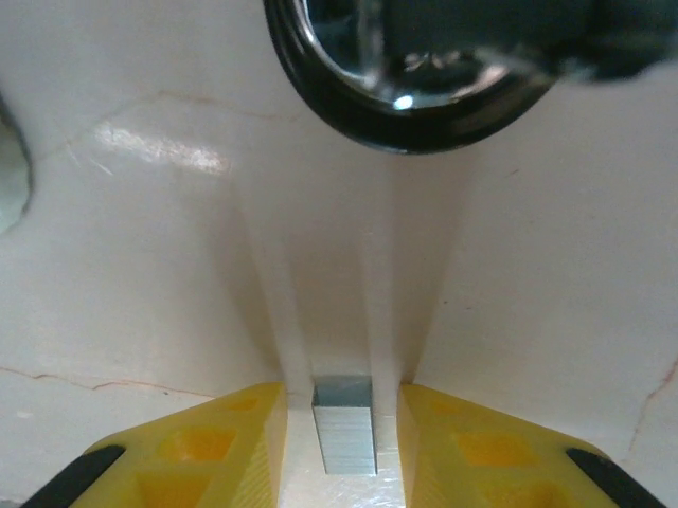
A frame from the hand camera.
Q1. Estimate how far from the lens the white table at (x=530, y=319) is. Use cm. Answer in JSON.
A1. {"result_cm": 7.6}

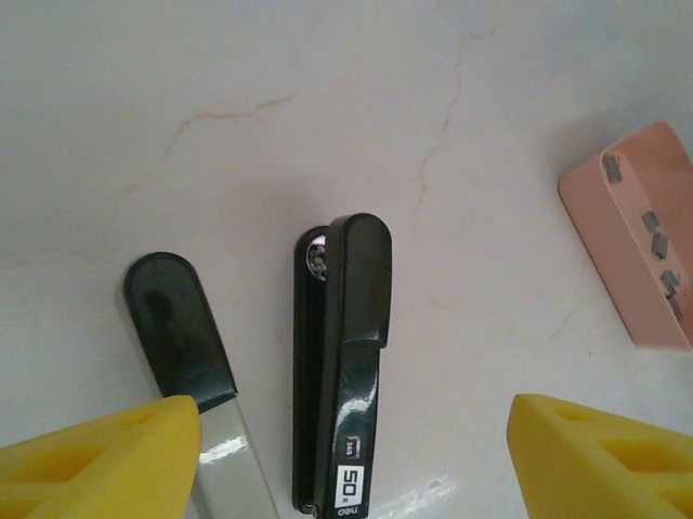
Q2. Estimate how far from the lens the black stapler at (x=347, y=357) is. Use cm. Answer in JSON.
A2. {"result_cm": 19.1}

